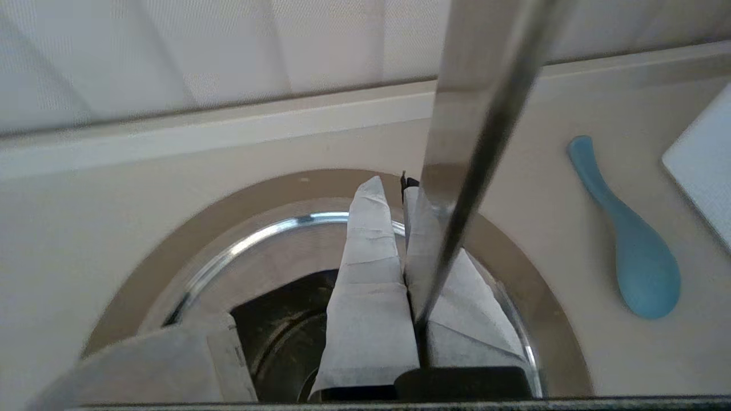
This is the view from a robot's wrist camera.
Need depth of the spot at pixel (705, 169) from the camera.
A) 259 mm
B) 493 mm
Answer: A
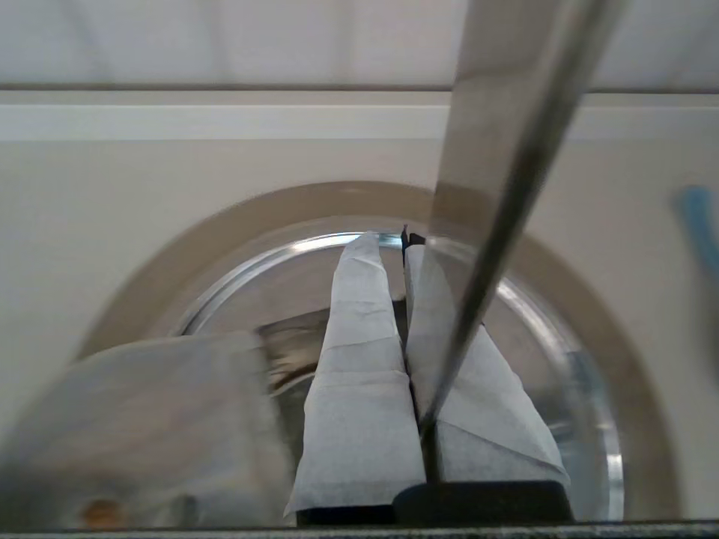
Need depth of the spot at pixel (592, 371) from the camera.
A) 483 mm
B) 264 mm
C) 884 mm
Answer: B
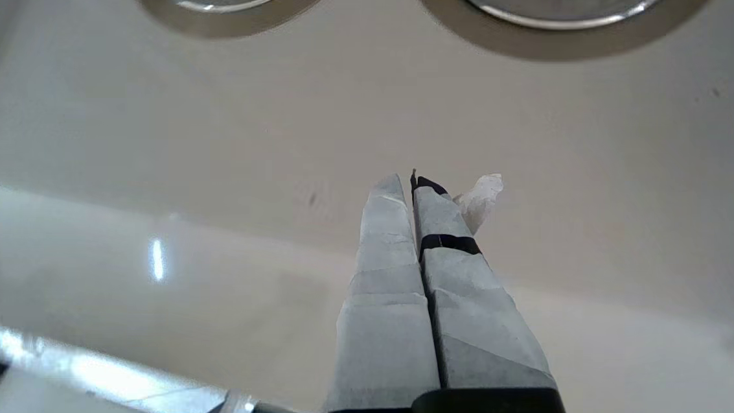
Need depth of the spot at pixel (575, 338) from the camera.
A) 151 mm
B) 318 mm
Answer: B
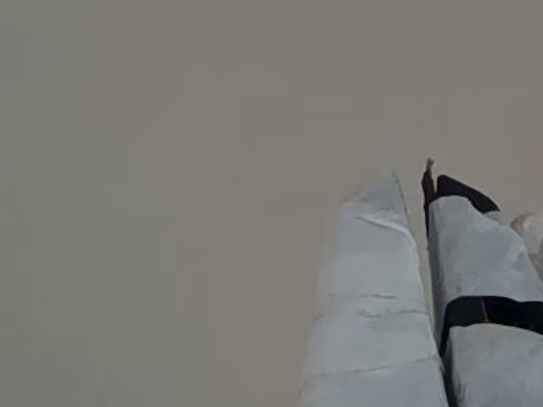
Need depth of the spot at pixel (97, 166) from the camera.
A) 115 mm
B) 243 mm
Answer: B
